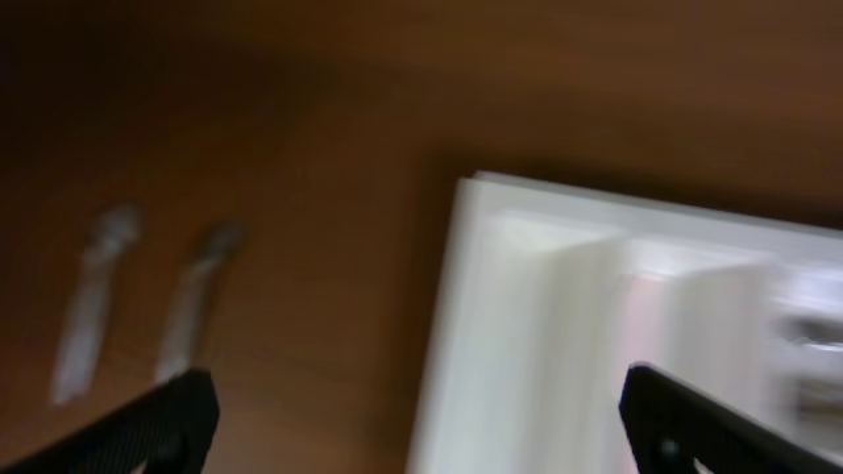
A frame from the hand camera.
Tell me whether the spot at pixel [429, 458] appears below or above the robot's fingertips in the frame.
below
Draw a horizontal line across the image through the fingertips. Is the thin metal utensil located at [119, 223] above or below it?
above
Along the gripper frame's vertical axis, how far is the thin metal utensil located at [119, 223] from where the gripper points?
down by 5.9 centimeters
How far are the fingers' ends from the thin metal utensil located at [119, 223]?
~32.5 centimeters
